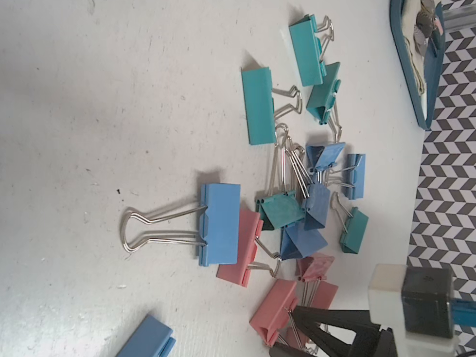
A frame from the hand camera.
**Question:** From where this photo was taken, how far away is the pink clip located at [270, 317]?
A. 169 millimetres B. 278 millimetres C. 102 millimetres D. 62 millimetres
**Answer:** B. 278 millimetres

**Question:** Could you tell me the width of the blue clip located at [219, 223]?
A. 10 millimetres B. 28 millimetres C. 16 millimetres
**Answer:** B. 28 millimetres

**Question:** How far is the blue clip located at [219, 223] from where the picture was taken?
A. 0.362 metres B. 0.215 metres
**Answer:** B. 0.215 metres

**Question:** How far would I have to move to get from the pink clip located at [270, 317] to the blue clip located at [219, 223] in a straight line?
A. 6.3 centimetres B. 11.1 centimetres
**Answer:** B. 11.1 centimetres

